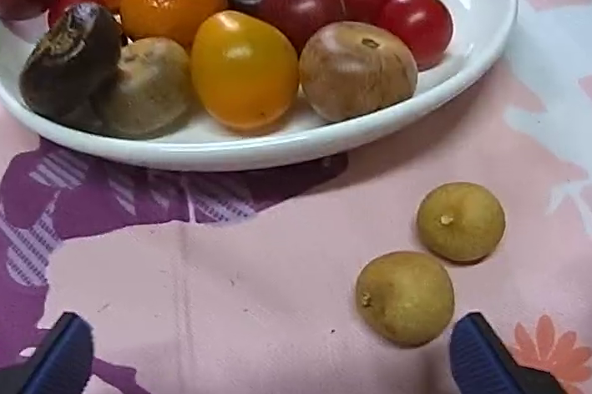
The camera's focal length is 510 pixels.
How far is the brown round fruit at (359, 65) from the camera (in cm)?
17.0
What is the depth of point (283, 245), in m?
0.17
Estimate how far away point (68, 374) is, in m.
0.10
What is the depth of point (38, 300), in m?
0.16
